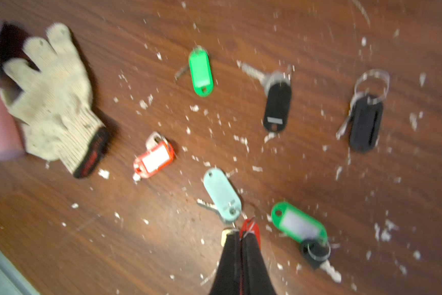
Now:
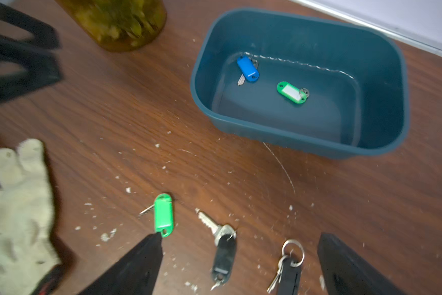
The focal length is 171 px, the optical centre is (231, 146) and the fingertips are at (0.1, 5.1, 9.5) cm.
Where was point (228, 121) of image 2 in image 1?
out of view
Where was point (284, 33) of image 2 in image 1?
out of view
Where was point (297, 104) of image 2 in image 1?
out of view
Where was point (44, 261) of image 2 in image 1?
[90, 125]
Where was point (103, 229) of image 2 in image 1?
[141, 97]
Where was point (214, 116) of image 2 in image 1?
out of view
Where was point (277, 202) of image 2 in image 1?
[344, 38]
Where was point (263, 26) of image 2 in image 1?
out of view
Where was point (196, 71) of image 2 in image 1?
out of view
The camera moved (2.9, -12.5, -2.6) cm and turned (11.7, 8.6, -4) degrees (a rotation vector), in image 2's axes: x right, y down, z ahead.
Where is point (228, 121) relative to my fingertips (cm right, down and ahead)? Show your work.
Same point in image 1: out of view, so can't triangulate
Estimated depth ~ 19.1 cm
Right of the camera ~ -0.3 cm
Down from the camera ~ -2.6 cm
From the fingertips = (right, down, depth) - fingertips = (-0.3, -2.6, 19.1) - (0.1, 5.1, 9.5) = (-0.4, -7.7, 9.6) cm
Is that point where the fingertips would close? no
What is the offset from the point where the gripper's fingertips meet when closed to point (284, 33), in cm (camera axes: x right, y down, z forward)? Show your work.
Same point in image 1: out of view, so can't triangulate
Estimated depth ~ 24.8 cm
Right of the camera ~ 7.7 cm
Down from the camera ~ -15.2 cm
From the fingertips = (right, down, depth) - fingertips = (7.7, -15.2, 24.8) - (0.1, 5.1, 9.5) = (7.6, -20.3, 15.3) cm
Is that point where the fingertips would close? no
